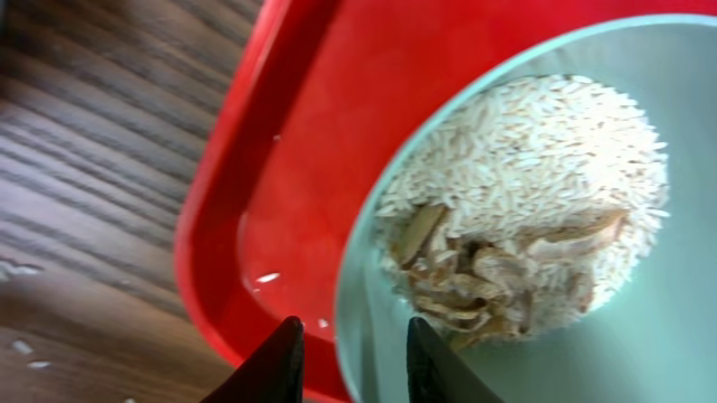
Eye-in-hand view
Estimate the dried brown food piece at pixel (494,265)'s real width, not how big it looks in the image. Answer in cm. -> 1.1 centimeters
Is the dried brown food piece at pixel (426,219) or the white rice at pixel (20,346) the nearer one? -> the dried brown food piece
